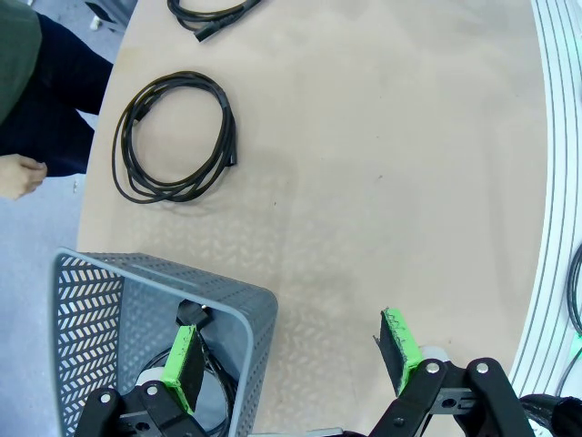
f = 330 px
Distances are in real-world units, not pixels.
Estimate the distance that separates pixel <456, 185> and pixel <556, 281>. 0.18 meters
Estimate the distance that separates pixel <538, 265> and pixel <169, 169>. 0.46 meters
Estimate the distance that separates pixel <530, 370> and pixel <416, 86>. 0.38 meters
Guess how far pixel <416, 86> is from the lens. 0.33 meters
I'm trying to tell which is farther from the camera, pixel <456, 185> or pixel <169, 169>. pixel <169, 169>
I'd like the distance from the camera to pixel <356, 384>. 0.34 meters
